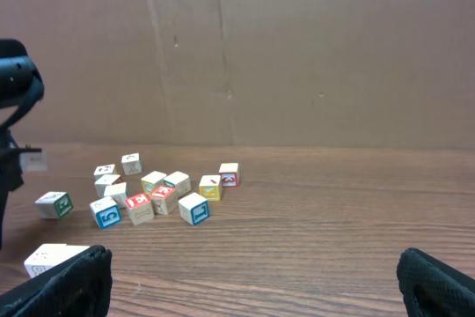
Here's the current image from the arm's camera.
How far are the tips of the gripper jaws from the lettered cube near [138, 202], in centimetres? 35.6 cm.
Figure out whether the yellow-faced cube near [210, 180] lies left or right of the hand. Left.
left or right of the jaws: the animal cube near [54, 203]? Left.
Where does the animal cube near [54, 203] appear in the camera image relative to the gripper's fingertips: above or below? Above.
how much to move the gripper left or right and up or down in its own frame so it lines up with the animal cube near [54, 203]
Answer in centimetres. 30.9 cm left / 16.6 cm down.
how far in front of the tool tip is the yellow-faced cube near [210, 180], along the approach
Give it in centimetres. 32.1 cm.
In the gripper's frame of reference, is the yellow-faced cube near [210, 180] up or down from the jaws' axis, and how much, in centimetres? 14.9 cm down.
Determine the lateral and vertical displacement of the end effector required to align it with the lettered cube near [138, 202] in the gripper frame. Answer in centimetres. 17.7 cm left / 15.5 cm down.
